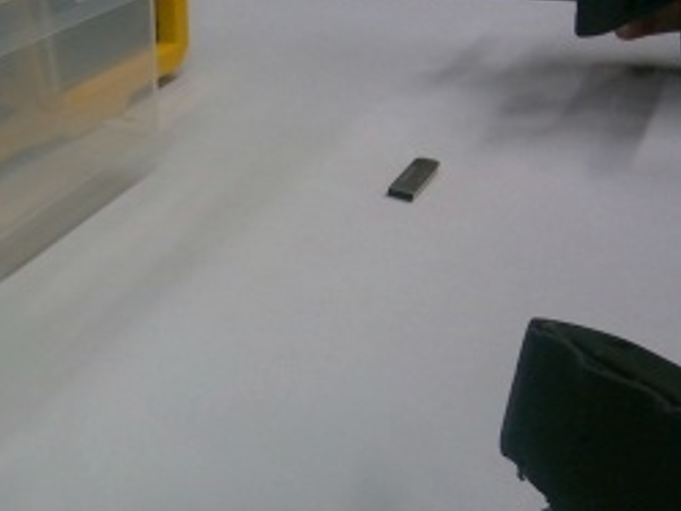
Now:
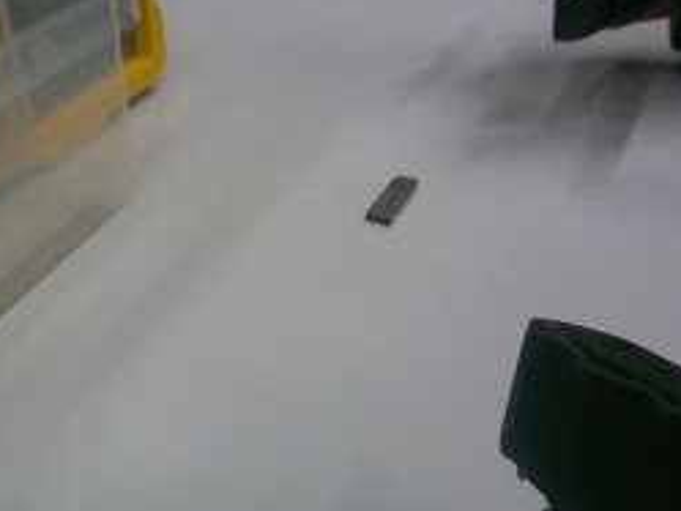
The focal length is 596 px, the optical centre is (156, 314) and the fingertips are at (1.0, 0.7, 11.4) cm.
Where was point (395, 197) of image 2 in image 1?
[417, 175]
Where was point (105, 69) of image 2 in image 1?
[133, 43]
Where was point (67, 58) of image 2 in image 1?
[100, 7]
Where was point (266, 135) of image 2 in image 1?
[288, 119]
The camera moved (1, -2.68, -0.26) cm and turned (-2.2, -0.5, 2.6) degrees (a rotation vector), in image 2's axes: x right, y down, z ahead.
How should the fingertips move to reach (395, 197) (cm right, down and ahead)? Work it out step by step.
Match in image 1: (417, 175)
Lens distortion: small
With the camera's turn undone = (417, 175) rotated by (2.2, 0.5, -2.6) degrees = (419, 138)
Parallax in y = 138 - 197 = -59 px
Pixels from centre = 138 - 314 = -176 px
Depth = (focal length · move down - pixels from centre · move ahead) / parallax = (596 · (-2.68) - (-176) · (-0.26)) / (-59) = (-1597.28 - 45.76) / (-59) = -1643.04 / (-59) = 27.8 cm
Right of the camera = (x - centre x) · depth / focal length = (395 - 156) · 27.8 / 596 = 11.1 cm
Down from the camera = (y - centre y) · depth / focal length = (197 - 314) · 27.8 / 596 = -5.5 cm
Offset = (right, down, depth) - fingertips = (11.1, -5.5, 27.8) - (1.0, 0.7, 11.4) = (10.1, -6.2, 16.4) cm
Would closing now pinch that exact spot? no
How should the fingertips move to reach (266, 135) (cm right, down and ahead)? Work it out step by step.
Match in image 1: (288, 119)
Lens distortion: small
With the camera's turn undone = (288, 119) rotated by (2.2, 0.5, -2.6) degrees = (286, 87)
Parallax in y = 87 - 135 = -48 px
Pixels from centre = 87 - 314 = -227 px
Depth = (focal length · move down - pixels from centre · move ahead) / parallax = (596 · (-2.68) - (-227) · (-0.26)) / (-48) = (-1597.28 - 59.02) / (-48) = -1656.3 / (-48) = 34.5 cm
Right of the camera = (x - centre x) · depth / focal length = (266 - 156) · 34.5 / 596 = 6.4 cm
Down from the camera = (y - centre y) · depth / focal length = (135 - 314) · 34.5 / 596 = -10.4 cm
Offset = (right, down, depth) - fingertips = (6.4, -10.4, 34.5) - (1.0, 0.7, 11.4) = (5.4, -11.1, 23.1) cm
Would closing now pinch that exact spot? no
